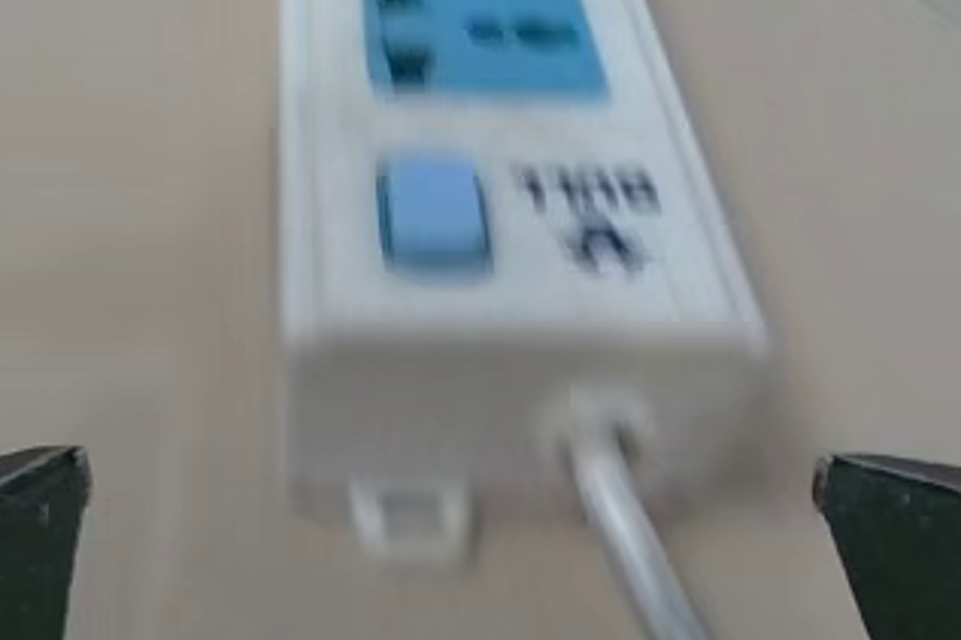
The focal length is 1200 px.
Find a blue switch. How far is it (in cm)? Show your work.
Location: (425, 189)
Edge pixels: (380, 213), (483, 213)
Size in pixels = 483 − 380 = 103 px
Actual size ≈ 1.3 cm
Depth = focal length × actual size ÷ size in pixels = 1200 × 1.3 ÷ 103 = 15.1 cm
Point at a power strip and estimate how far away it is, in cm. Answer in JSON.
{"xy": [513, 271], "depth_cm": 14.7}
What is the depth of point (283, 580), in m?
0.154
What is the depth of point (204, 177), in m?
0.209
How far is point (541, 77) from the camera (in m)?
0.176
